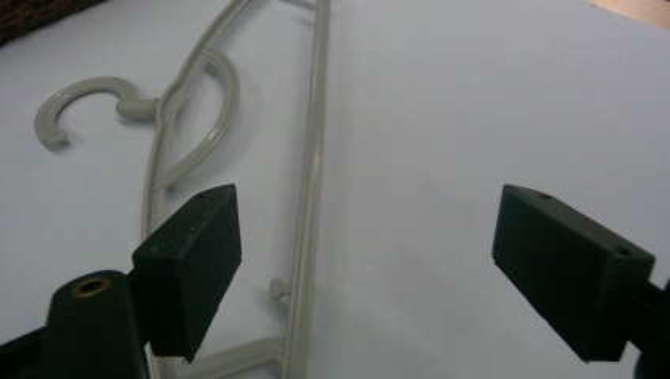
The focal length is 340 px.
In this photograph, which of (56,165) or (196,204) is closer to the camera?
(196,204)

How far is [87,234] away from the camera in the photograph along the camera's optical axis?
0.621 feet

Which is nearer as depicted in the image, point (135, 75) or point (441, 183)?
point (441, 183)

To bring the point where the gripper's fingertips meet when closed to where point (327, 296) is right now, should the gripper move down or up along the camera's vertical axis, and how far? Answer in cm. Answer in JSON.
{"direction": "down", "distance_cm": 4.8}

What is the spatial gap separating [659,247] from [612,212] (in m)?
0.03

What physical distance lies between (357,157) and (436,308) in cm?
10.0

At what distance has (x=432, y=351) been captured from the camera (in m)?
0.17

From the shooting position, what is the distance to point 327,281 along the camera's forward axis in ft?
0.59

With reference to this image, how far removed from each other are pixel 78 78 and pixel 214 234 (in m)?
0.24

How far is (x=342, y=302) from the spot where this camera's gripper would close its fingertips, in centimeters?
8.1

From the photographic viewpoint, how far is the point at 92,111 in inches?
9.14

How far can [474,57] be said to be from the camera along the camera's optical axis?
0.27 meters

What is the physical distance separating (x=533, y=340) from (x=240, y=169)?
18.4 centimetres

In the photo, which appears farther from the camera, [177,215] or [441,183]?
[441,183]

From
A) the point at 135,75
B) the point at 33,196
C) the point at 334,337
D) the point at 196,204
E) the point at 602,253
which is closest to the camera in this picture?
the point at 602,253

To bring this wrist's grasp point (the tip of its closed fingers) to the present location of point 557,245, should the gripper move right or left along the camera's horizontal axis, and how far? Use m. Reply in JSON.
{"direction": "right", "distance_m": 0.041}

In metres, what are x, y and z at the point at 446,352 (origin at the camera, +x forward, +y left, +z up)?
(0.165, -0.054, -0.079)

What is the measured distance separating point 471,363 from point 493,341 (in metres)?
0.02

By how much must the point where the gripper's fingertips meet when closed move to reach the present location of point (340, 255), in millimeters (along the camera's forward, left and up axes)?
(75, 5, -29)

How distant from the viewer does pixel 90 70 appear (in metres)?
0.25

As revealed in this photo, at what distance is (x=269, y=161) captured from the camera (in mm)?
216

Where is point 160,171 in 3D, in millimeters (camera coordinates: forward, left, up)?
(209, 106, 11)

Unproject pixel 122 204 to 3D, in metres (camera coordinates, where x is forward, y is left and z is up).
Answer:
(0.199, 0.124, -0.009)

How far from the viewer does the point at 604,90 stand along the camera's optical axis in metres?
0.26

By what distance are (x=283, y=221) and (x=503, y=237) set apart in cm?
12.6

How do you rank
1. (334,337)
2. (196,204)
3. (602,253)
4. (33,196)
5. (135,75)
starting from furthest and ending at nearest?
1. (135,75)
2. (33,196)
3. (334,337)
4. (196,204)
5. (602,253)

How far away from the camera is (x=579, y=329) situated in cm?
7.1
